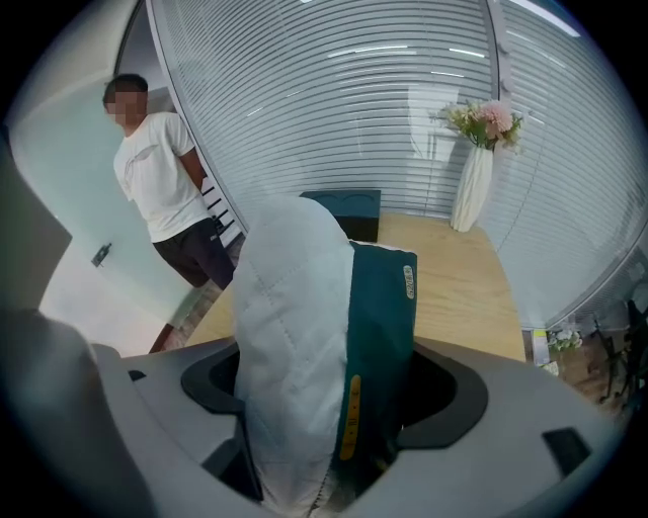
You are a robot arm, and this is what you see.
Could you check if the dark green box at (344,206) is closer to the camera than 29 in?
yes

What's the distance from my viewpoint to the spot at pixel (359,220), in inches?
13.0 in

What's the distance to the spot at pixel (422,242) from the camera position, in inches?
13.5 in

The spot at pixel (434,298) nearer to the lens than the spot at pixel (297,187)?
yes

